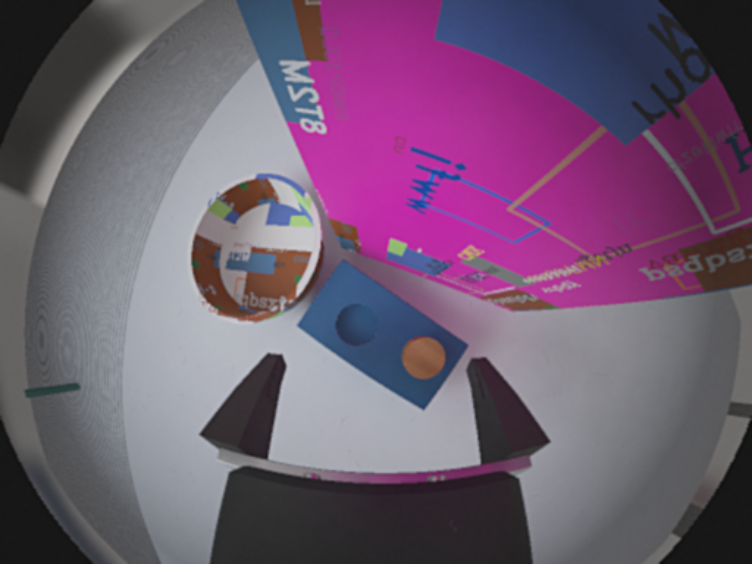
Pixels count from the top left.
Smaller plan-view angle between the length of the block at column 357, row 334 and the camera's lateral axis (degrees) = 34
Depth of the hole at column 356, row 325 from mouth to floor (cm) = 0.5
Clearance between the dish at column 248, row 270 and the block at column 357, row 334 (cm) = 0.7
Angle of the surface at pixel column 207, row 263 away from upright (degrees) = 9
